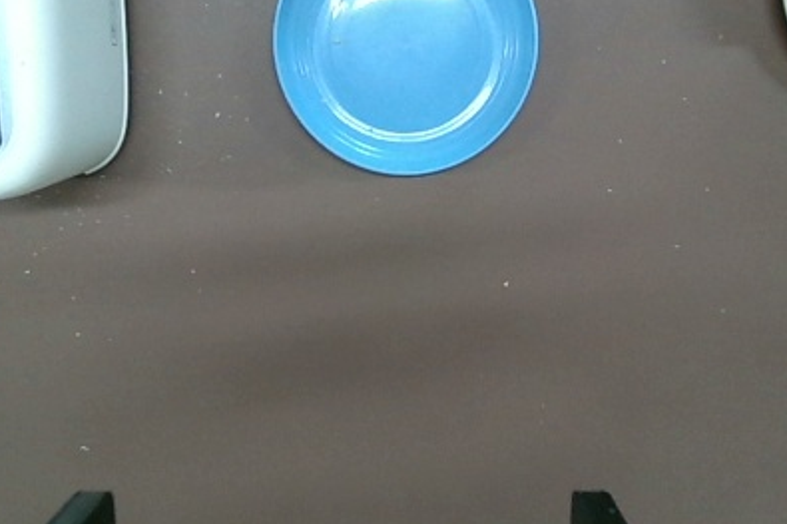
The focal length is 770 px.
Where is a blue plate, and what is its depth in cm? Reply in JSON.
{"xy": [403, 26], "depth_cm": 59.2}
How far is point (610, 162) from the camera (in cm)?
63.1
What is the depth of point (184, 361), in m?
0.641
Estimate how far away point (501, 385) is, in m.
0.664
